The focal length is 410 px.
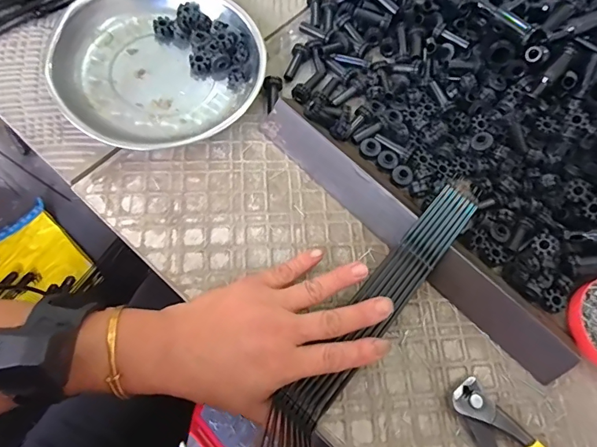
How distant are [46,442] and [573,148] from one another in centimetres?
60.2

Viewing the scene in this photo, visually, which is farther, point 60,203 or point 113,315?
point 60,203

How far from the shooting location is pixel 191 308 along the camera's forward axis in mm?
297

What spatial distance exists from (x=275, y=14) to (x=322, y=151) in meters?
0.186

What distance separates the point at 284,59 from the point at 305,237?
0.646ft

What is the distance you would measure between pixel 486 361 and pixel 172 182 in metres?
0.297

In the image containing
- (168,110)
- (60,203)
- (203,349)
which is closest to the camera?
(203,349)

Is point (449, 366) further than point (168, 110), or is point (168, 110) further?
point (168, 110)

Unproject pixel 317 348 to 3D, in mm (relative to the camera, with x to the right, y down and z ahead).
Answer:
(13, 86, 287)

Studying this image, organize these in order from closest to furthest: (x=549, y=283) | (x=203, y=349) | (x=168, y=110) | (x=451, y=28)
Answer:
(x=203, y=349)
(x=549, y=283)
(x=168, y=110)
(x=451, y=28)

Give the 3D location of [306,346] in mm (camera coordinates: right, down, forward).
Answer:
(5, 84, 285)

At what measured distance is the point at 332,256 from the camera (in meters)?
0.346

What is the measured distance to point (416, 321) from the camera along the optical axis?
33.4 centimetres

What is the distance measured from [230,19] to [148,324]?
0.970ft

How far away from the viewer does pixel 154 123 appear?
14.66 inches

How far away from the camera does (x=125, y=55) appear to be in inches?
15.41

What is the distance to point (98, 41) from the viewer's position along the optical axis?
383 millimetres

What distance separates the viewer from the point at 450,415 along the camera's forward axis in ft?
1.020

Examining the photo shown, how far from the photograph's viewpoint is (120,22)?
1.286 ft

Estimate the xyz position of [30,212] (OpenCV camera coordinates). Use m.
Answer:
(-0.729, -0.032, 1.107)

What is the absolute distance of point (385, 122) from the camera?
15.12 inches

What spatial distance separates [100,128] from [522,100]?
0.390 metres
